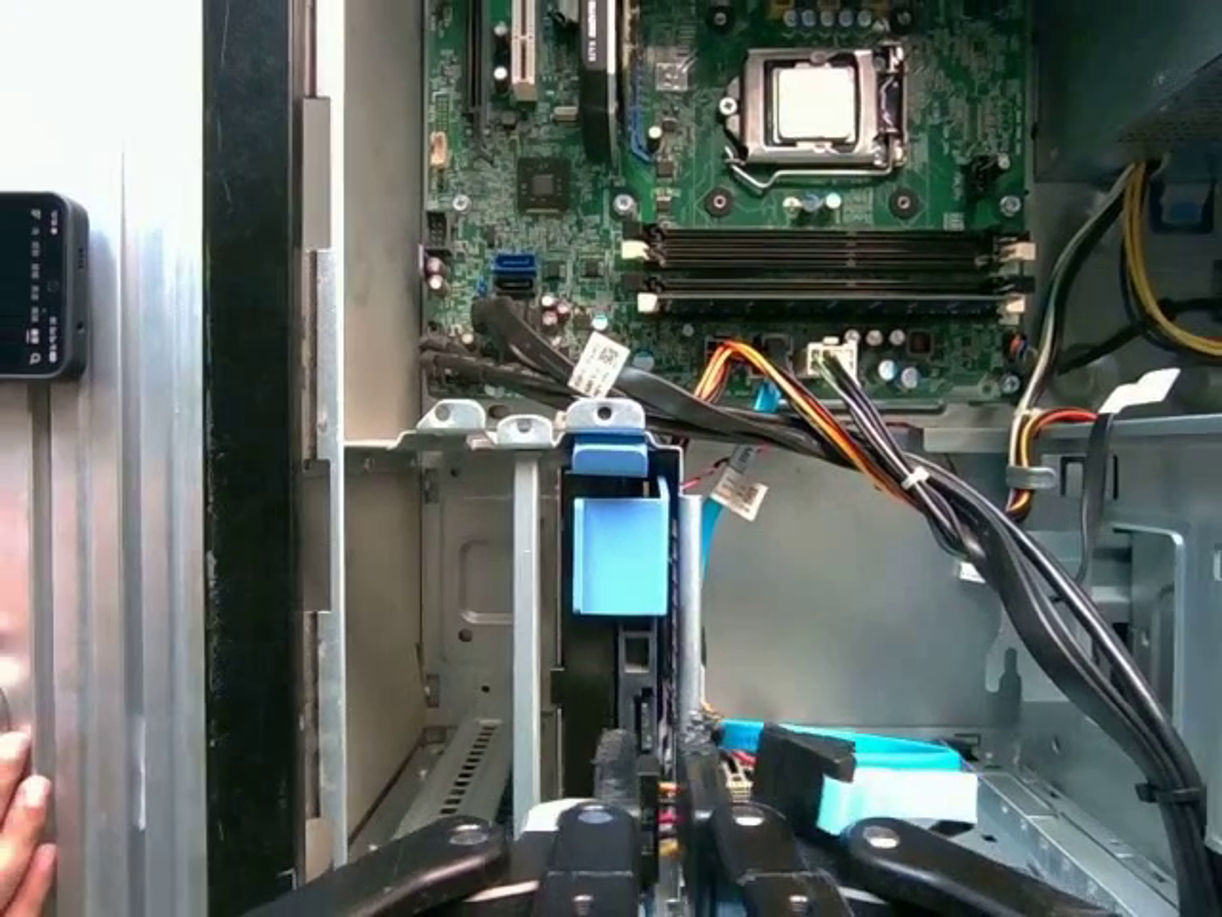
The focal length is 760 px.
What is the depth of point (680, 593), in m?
0.177
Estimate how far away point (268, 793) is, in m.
0.152
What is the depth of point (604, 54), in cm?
23.6
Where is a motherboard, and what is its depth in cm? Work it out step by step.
Pixel: (791, 176)
Edge pixels: (428, 203), (1026, 203)
Size in the image = 1026 - 428 = 598 px
Real size ≈ 24.1 cm
Depth = focal length × real size / size in the image = 760 × 24.1 / 598 = 30.6 cm
